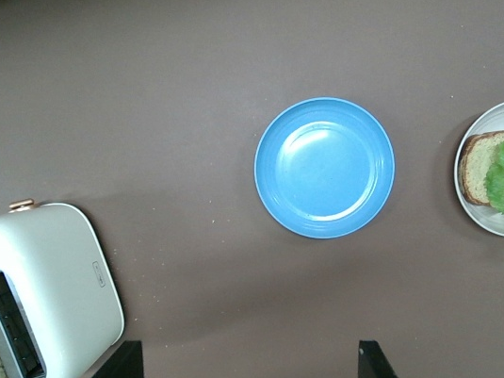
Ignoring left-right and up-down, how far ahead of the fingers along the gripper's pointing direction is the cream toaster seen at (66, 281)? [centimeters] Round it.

About 27 cm.

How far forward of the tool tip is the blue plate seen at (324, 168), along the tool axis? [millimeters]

About 376 mm.

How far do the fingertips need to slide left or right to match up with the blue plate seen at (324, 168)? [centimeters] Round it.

Right 8 cm.

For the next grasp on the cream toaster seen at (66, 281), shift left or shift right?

Left.

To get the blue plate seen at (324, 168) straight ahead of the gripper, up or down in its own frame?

Up.

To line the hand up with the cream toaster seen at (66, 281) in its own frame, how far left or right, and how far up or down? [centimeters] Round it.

Left 24 cm and down 5 cm.

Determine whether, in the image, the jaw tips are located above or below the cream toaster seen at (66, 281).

Below.

